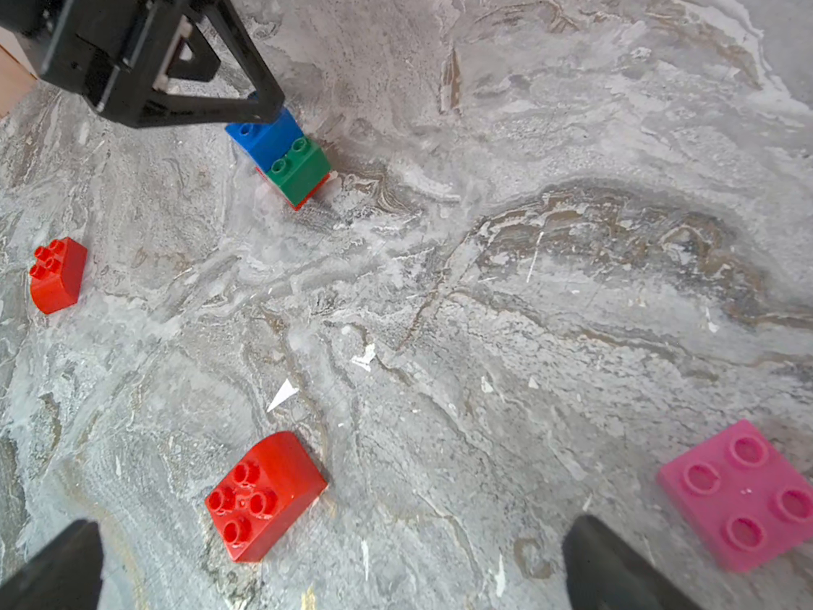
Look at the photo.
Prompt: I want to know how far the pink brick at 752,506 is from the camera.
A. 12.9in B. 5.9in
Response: B

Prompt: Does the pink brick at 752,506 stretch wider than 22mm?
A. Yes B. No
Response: A

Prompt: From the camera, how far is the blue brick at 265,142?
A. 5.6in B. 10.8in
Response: B

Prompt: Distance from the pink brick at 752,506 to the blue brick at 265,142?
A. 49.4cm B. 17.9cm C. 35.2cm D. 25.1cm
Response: D

